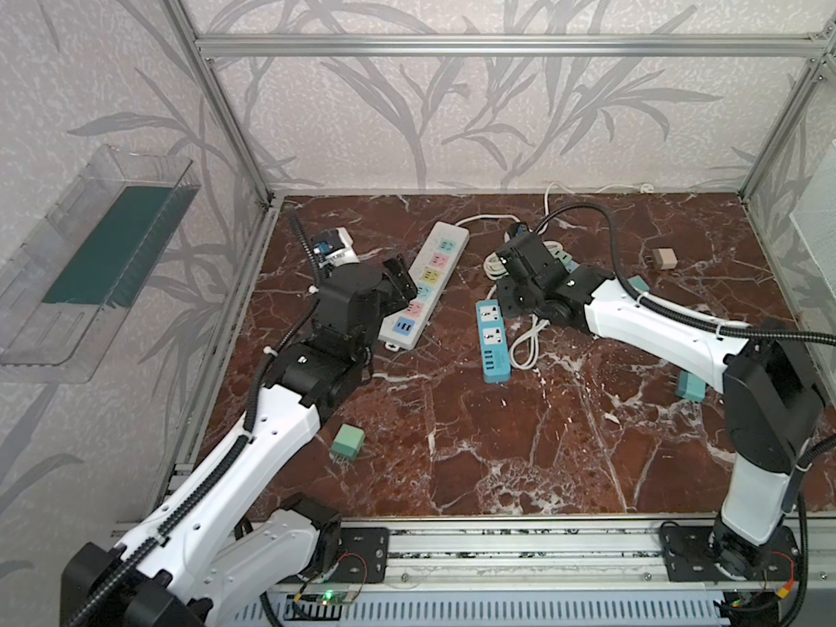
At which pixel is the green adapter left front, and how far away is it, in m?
(348, 442), 0.847 m
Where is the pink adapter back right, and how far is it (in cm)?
(665, 259), 109.7 cm
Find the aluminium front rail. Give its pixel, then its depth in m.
(371, 557), 0.749 m
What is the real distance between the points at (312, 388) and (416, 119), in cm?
74.1
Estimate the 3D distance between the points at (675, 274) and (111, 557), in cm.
101.0
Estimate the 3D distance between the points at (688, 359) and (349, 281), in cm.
37.8
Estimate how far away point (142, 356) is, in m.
0.86
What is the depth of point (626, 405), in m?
0.91
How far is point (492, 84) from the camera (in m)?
1.07
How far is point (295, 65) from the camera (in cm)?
102.3
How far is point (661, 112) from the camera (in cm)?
112.3
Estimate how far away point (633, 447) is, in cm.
86.4
